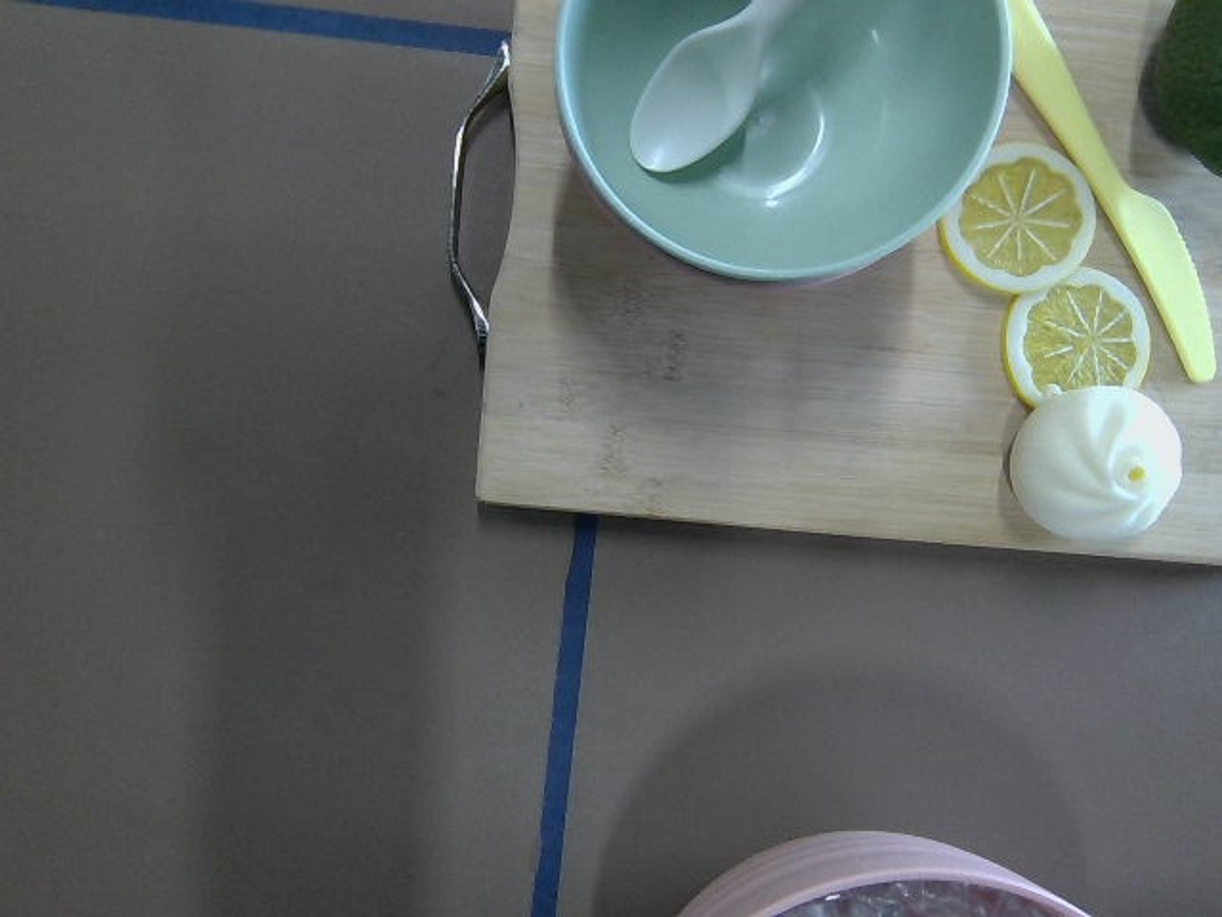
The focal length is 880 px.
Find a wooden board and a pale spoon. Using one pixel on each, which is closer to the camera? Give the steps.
Wooden board: pixel (764, 423), depth ≈ 34.0 cm
Pale spoon: pixel (716, 86), depth ≈ 29.9 cm
Depths: 29.9 < 34.0
Closer to the camera: pale spoon
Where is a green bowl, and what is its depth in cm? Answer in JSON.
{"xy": [915, 174], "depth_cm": 28.3}
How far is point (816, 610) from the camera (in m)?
0.351
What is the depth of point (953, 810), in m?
0.355
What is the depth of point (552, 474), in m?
0.337
